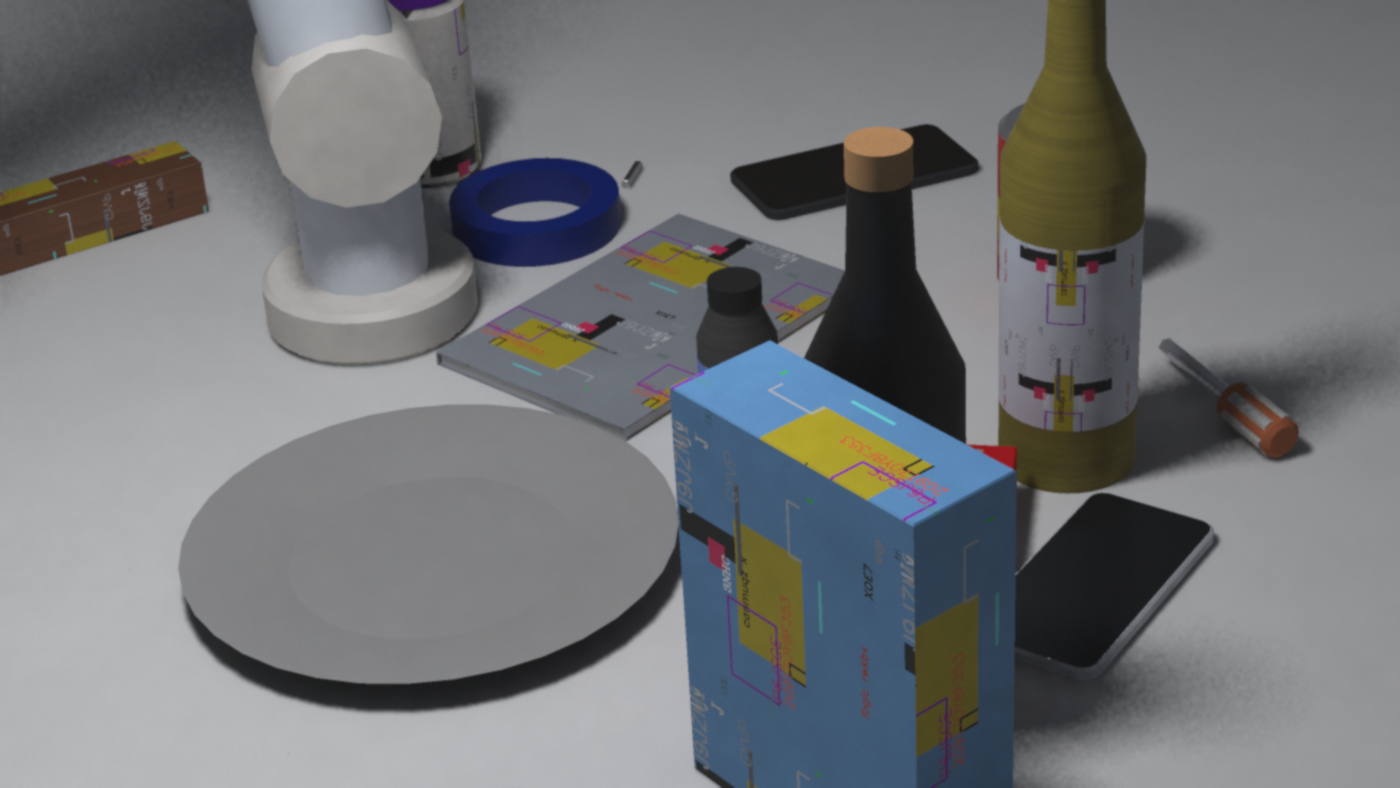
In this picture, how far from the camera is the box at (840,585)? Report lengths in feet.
3.7 feet.
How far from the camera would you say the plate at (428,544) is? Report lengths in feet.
4.7 feet.
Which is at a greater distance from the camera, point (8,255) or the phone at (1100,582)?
Point (8,255).
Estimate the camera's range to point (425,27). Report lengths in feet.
5.8 feet.
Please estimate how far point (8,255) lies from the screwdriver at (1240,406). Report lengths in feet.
2.6 feet.
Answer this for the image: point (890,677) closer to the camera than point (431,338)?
Yes.
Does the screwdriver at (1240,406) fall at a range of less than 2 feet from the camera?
No.
